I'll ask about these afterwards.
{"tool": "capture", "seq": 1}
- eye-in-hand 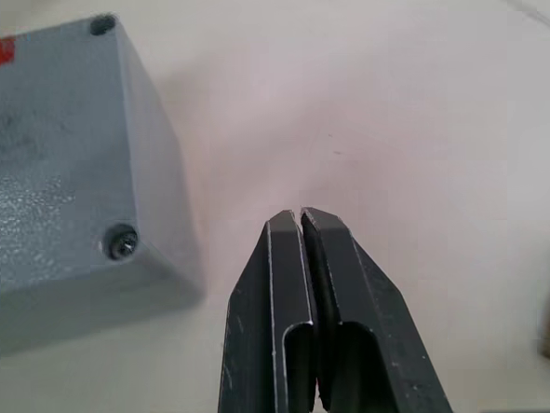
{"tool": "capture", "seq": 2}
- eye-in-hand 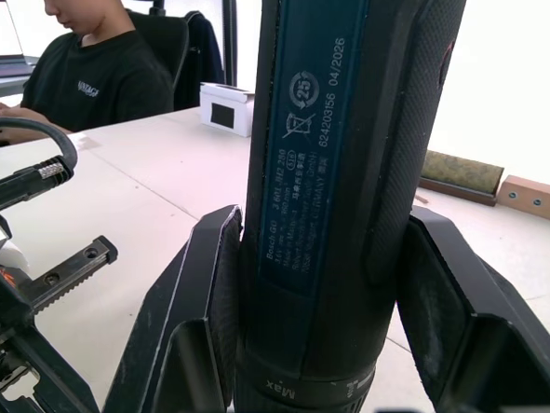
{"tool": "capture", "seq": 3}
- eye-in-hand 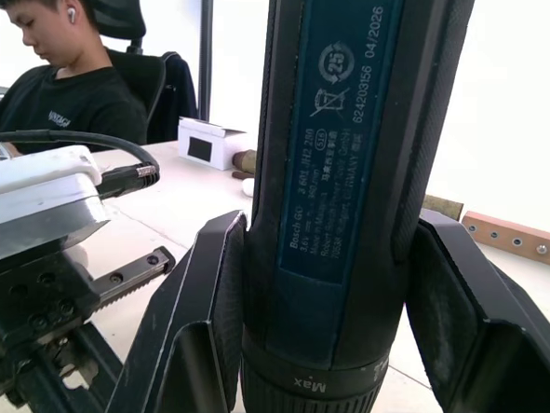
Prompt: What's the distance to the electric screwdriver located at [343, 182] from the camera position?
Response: 6.6 cm.

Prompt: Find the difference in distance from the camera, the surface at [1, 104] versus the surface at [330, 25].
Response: 89.9 cm.

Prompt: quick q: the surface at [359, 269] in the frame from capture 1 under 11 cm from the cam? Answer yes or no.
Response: Yes.

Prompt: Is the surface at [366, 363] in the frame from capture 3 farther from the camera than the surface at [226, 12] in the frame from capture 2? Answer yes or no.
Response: No.

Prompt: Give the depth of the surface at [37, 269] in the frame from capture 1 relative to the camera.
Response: 8.4 cm.

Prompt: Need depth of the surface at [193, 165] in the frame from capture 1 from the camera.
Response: 15.5 cm.

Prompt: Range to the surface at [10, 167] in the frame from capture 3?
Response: 10.5 cm.

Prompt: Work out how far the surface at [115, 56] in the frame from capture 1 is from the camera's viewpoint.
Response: 10.9 cm.

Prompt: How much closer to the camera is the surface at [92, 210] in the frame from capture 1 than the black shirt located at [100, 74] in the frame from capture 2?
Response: 77.8 cm.

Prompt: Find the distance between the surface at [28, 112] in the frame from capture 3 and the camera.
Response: 90.9 cm.

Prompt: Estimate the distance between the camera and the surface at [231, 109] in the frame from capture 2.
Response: 73.7 cm.

